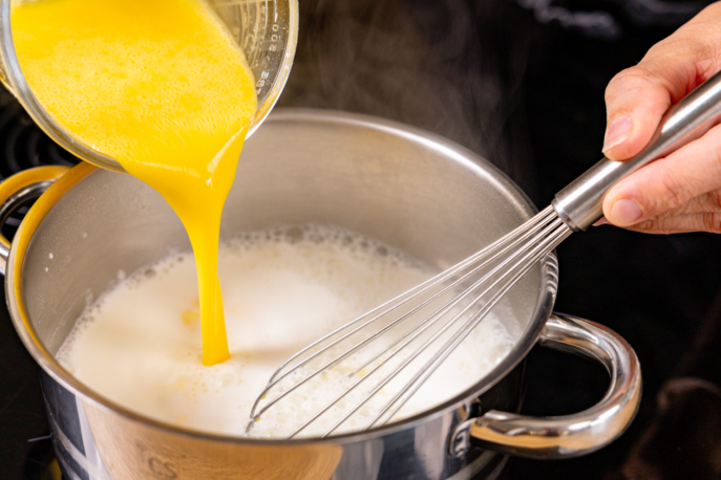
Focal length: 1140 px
Query: What distance is the pot handle at pixel 574,424 from the camera at? Answer in a sentence.
Result: The depth at the pot handle at pixel 574,424 is 368 mm.
